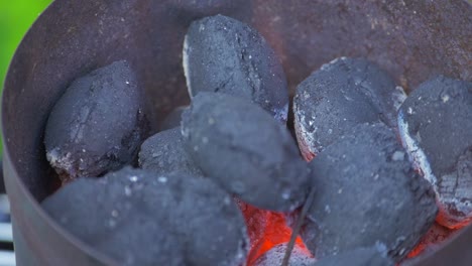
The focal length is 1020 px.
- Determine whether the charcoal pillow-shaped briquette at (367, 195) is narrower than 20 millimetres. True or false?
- False
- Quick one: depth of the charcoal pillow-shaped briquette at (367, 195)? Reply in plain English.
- The charcoal pillow-shaped briquette at (367, 195) lies at roughly 376 millimetres from the camera.
